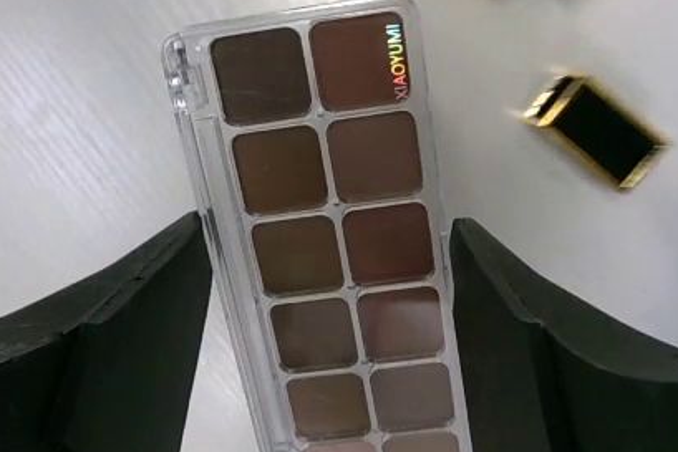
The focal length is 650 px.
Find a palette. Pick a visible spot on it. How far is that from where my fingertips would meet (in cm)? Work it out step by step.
Where the fingertips would meet: pixel (330, 229), depth ≈ 14.9 cm
Palette: pixel (302, 110), depth ≈ 13.3 cm
Ahead = object depth − fingertip depth = 13.3 − 14.9 = -1.6 cm
Right of the fingertips ≈ -0.5 cm
Down from the fingertips ≈ -2.6 cm
Total distance = √(ahead² + right² + down²) = √((-1.6)² + (-0.5)² + (-2.6)²) = 3.1 cm
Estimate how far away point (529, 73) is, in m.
0.226
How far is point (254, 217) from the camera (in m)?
0.139
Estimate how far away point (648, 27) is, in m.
0.224
